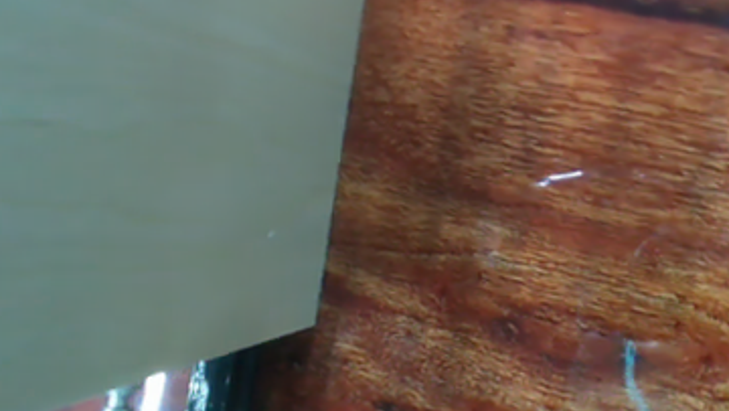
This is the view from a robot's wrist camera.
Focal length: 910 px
> Is the camera closer to pixel (264, 94) than to pixel (379, 25)?
Yes
> Checking: how far is pixel (337, 245) from pixel (264, 94)?
A straight line from pixel (337, 245) to pixel (264, 94) would be 11.1 cm long.
> Distance of pixel (381, 124) from the lens?
The camera is separated from pixel (381, 124) by 44.7 cm.
> What is the distance between the camera and pixel (671, 359)?
Seen from the camera, pixel (671, 359) lies at a depth of 39.8 cm.
> How far does pixel (337, 245) lie from the point of view of this shot?
The depth of pixel (337, 245) is 45.5 cm.
> Tell me how far it is between pixel (596, 333) and pixel (379, 25).
The estimated distance from pixel (379, 25) to pixel (596, 333) is 18.1 cm.
> Let me know the depth of pixel (596, 333).
Looking through the camera, pixel (596, 333) is about 41.0 cm away.
